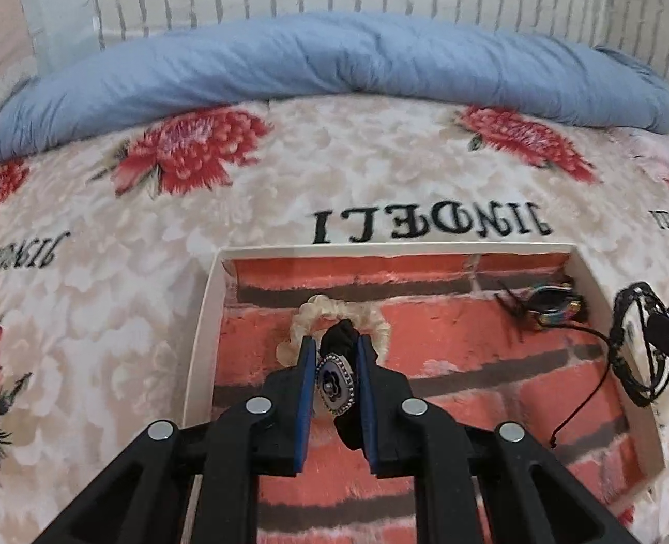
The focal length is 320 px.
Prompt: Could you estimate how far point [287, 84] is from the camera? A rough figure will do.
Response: 0.49m

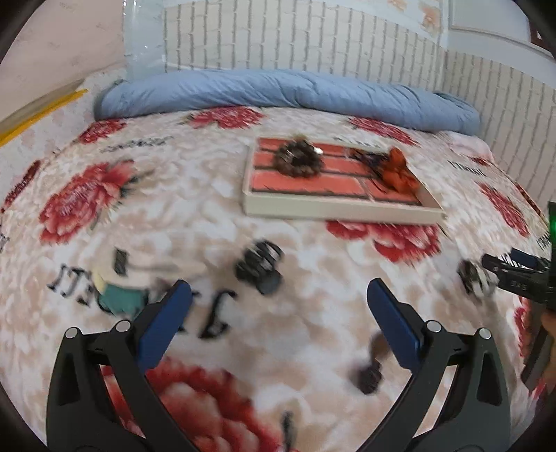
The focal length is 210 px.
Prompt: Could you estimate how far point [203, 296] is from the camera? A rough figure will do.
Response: 0.20m

